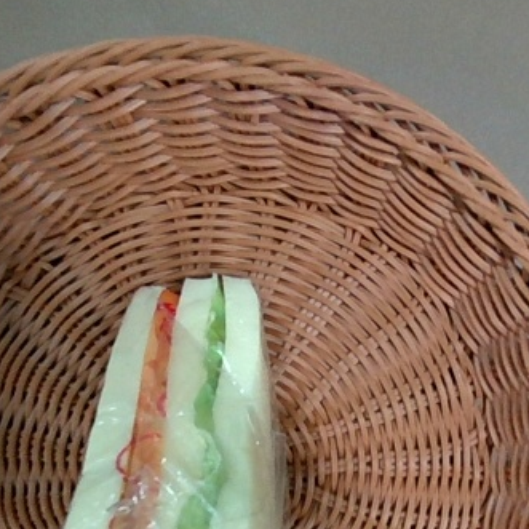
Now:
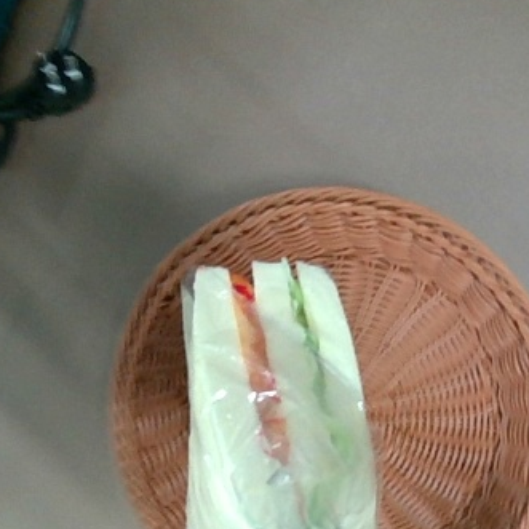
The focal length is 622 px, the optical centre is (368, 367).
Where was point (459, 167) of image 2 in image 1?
[406, 48]
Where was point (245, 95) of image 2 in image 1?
out of view
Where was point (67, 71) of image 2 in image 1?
out of view
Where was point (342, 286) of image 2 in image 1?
[218, 241]
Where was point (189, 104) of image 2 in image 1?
out of view
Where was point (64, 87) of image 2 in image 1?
out of view
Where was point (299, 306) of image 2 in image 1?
moved
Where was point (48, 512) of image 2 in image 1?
out of view
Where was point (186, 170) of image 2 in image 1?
out of view
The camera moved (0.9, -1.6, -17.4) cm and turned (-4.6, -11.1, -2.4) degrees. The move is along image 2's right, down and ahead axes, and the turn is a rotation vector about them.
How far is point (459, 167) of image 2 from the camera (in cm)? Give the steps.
Same point in image 1: (406, 48)
Lens distortion: small
With the camera's turn undone = (406, 48) rotated by (4.6, 11.1, 2.4) degrees = (551, -26)
Shift in y = -26 - 167 = -193 px
Pixels from centre = -26 - 367 = -393 px
Depth = (focal length * move down - pixels from centre * move ahead) / shift = (622 * (-1.6) - (-393) * (-17.4)) / (-193) = (-995.2 - 6838.2) / (-193) = -7833.4 / (-193) = 40.6 cm
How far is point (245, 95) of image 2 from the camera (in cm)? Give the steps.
Same point in image 1: out of view, so can't triangulate
Depth ≈ 42.0 cm
